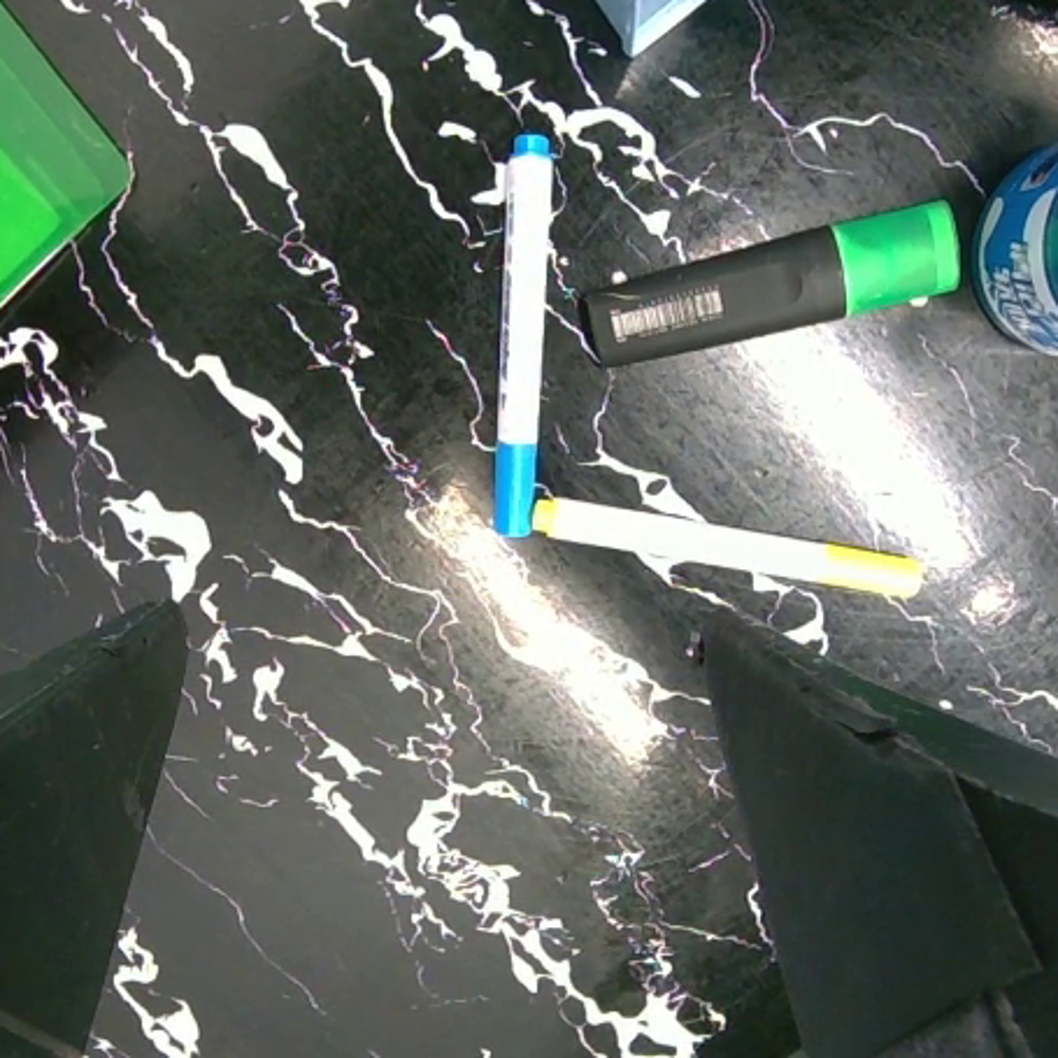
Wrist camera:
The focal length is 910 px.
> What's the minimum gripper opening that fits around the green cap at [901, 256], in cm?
3.3 cm
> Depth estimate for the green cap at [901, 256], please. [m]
0.258 m
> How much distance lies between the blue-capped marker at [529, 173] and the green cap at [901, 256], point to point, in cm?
11.0 cm
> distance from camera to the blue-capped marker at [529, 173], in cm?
27.1 cm
